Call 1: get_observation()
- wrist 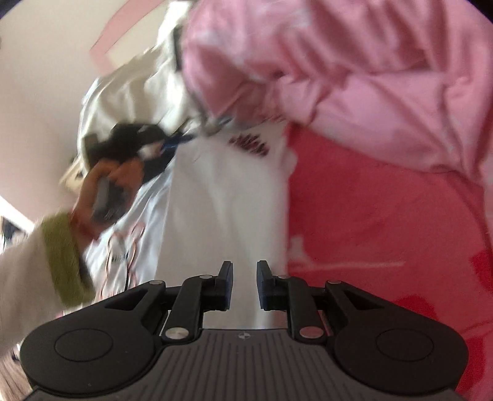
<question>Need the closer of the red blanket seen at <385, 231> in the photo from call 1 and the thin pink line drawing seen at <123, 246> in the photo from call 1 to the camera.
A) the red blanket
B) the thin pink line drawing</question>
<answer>A</answer>
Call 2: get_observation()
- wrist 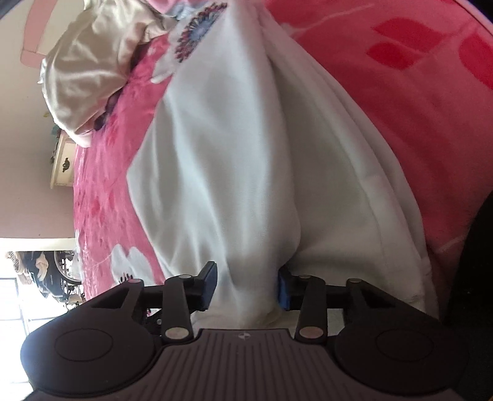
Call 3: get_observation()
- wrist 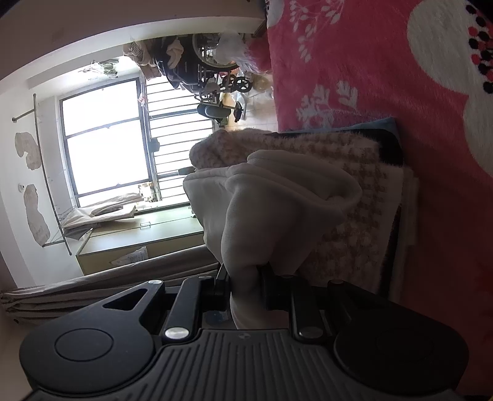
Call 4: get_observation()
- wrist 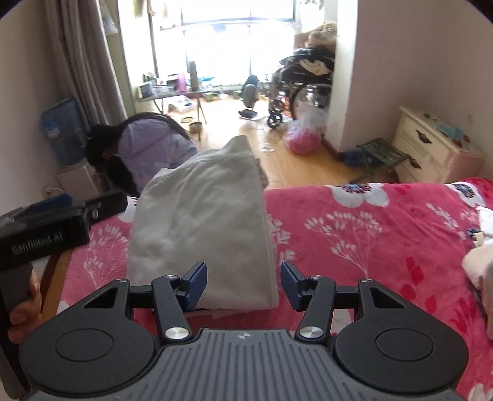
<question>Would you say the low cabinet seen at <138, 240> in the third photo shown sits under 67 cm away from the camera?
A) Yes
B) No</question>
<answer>B</answer>
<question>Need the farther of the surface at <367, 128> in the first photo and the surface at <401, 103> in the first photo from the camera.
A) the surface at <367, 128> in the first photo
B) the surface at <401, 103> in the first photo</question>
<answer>A</answer>
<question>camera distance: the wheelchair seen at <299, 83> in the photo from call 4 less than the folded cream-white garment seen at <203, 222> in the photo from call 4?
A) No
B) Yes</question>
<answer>A</answer>
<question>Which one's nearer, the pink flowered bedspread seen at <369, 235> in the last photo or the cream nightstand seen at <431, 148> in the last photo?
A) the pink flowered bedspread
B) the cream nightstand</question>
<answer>A</answer>
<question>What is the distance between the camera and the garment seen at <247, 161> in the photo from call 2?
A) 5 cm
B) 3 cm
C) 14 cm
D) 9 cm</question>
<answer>C</answer>
